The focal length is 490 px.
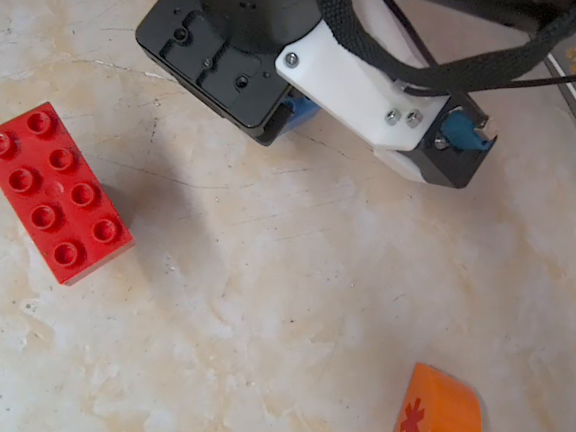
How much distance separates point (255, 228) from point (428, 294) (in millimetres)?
120

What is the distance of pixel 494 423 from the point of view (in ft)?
1.030

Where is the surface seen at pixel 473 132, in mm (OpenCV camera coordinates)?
(84, -35, 217)

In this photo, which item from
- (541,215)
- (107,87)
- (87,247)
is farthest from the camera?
(541,215)

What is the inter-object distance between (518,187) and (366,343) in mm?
156

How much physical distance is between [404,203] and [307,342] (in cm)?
10.6

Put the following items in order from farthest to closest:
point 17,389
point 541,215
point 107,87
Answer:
point 541,215, point 107,87, point 17,389

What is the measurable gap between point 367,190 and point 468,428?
145 millimetres

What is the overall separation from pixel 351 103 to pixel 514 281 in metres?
0.202

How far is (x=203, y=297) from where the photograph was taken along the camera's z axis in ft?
0.939

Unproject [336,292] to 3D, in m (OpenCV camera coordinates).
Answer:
(0.031, 0.044, 0.304)

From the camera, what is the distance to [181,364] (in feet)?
0.912

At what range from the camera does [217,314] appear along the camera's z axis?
0.940 ft

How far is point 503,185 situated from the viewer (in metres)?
0.345

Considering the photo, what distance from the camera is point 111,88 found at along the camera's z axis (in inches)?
11.58

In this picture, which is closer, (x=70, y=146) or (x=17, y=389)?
(x=70, y=146)

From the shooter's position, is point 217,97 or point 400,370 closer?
point 217,97

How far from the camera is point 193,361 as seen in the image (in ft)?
0.916

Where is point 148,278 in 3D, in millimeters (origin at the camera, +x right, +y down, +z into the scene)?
(-77, 32, 281)

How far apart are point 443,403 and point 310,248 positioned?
4.45 inches

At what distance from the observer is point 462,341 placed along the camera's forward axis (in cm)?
31.8

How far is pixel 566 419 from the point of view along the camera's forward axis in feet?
1.067

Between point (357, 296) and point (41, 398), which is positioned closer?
point (41, 398)
